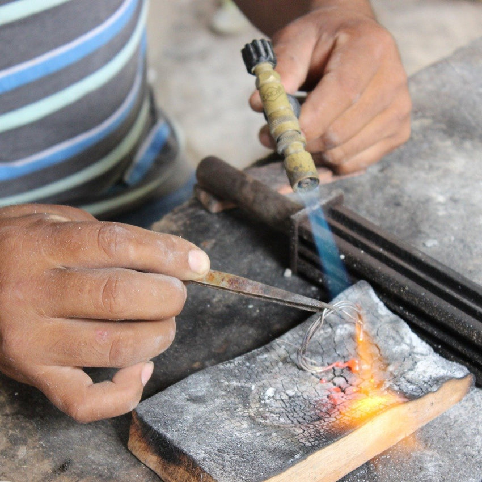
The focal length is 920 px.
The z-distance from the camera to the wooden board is forty-four centimetres.
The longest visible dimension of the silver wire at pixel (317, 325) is four centimetres.
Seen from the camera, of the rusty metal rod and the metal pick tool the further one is the rusty metal rod.
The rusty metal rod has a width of two centimetres.
